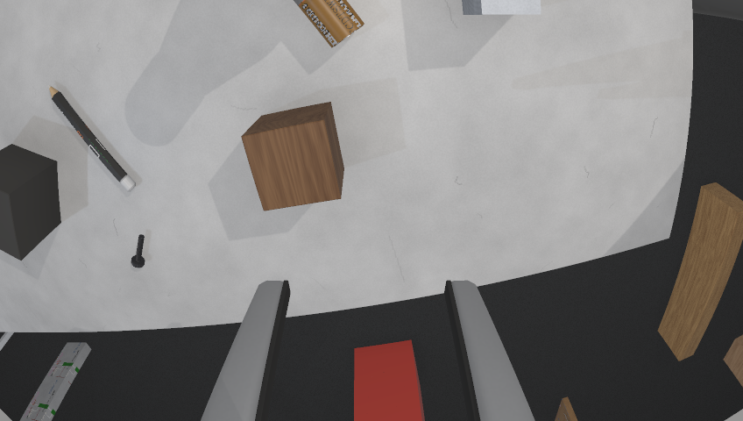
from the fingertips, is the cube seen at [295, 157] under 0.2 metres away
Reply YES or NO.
YES.
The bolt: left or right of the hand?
left
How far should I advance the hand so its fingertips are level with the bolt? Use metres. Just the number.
0.092
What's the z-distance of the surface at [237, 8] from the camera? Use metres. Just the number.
0.156
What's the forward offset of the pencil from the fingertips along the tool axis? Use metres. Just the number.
0.101
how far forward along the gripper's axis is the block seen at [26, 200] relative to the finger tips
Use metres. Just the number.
0.070
